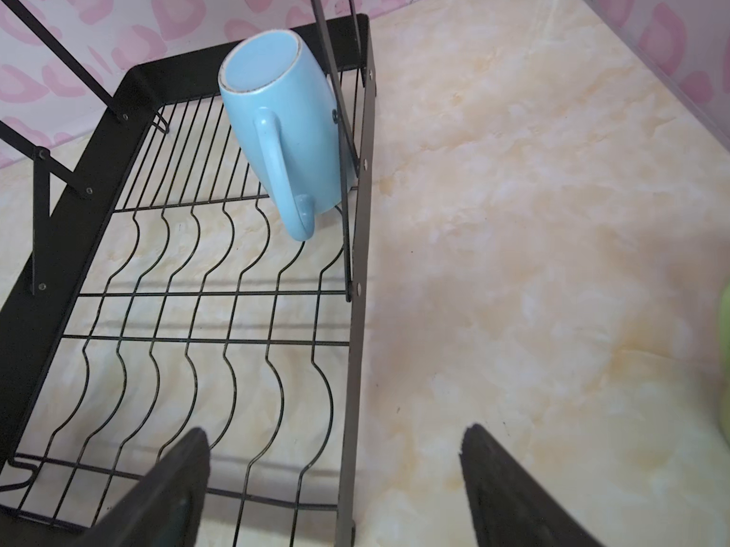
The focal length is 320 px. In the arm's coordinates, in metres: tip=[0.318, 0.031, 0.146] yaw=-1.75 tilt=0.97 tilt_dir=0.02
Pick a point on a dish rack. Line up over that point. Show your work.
Dish rack: pixel (174, 320)
Spot straight below the gripper: (386, 443)
Gap right in the image ≈ -0.173 m
Gap up in the image ≈ 0.085 m
Image right, in the arm's axes = (cos(yaw), sin(yaw)) = (cos(-1.75), sin(-1.75)) = (-0.178, -0.984)
Image up, in the arm's axes = (-sin(yaw), cos(yaw)) = (0.984, -0.178)
Move = gap right × image right + gap up × image up = -0.173 × (-0.178, -0.984) + 0.085 × (0.984, -0.178) = (0.114, 0.155) m
New position = tip + move = (0.318, 0.031) + (0.114, 0.155) = (0.432, 0.186) m
Distance to move = √(0.114² + 0.155²) = 0.192 m
Lined up before moving (within 0.02 m)? 0.192 ≥ 0.02, so no
